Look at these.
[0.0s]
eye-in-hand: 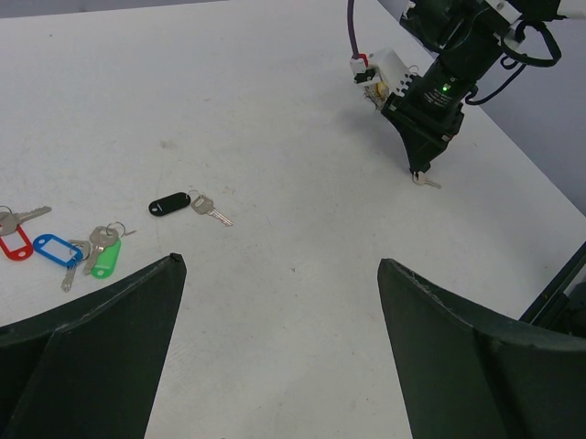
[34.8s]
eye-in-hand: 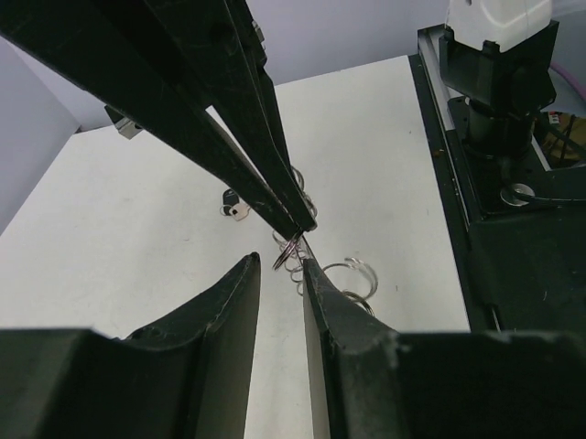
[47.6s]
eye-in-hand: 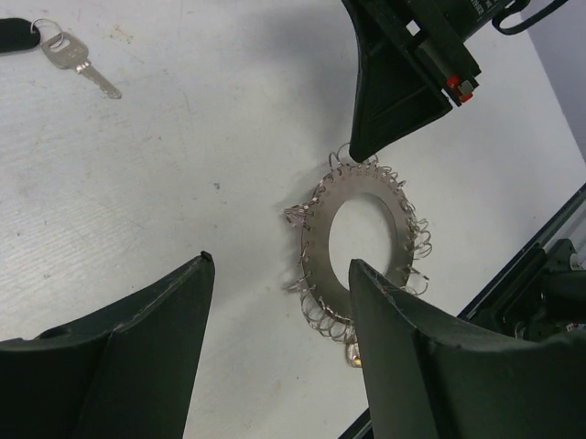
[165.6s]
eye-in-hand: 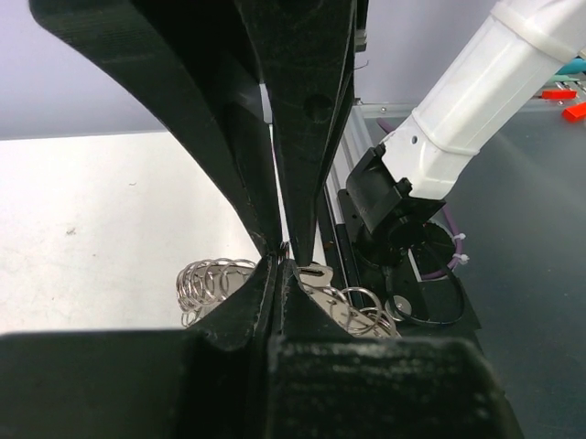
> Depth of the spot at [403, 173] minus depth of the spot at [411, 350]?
28.6 centimeters.
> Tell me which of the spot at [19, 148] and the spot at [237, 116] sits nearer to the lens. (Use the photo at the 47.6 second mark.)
The spot at [19, 148].
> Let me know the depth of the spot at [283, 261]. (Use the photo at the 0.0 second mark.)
42.6 centimeters.
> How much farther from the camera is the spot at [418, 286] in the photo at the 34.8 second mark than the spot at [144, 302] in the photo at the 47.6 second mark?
24.3 centimeters.
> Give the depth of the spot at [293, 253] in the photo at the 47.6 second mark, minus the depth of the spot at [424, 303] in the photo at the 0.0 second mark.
19.7 centimeters.
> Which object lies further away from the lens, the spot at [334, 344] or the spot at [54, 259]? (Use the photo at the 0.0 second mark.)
The spot at [334, 344].
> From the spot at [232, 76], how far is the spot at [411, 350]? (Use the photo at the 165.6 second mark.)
9.1 centimeters.
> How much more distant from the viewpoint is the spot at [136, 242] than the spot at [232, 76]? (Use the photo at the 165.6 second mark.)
34.9 centimeters.
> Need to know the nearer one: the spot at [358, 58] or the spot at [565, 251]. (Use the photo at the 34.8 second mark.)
The spot at [565, 251].
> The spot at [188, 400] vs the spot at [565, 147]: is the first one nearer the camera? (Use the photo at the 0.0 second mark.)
Yes.
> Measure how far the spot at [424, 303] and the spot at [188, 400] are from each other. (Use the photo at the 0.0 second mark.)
30.0 centimeters.
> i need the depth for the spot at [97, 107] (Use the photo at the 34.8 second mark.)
77.3 centimeters.
